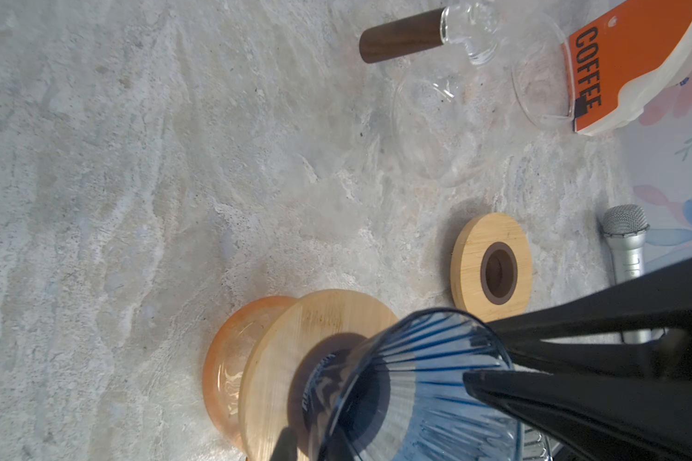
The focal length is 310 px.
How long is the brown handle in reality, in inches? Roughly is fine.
2 inches

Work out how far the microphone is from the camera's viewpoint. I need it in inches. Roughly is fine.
17 inches

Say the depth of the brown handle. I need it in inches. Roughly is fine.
9 inches

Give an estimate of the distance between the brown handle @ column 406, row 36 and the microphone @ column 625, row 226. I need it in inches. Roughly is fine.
18 inches

